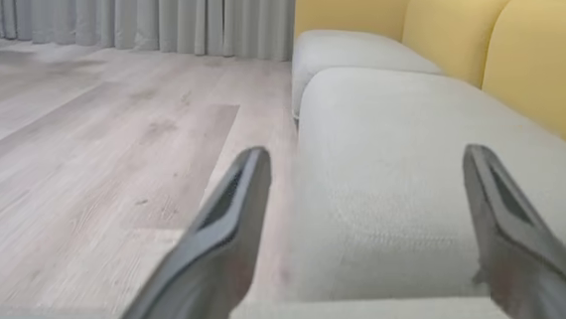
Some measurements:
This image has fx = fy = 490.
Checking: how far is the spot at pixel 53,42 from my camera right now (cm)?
361.1 centimeters from the camera.
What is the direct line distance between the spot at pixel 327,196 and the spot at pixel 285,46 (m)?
I'd say 3.012 meters.
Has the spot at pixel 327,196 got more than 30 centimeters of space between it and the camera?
yes
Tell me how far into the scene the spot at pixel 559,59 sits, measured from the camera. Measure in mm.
I'd say 1079 millimeters.
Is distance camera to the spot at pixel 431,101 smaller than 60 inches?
yes
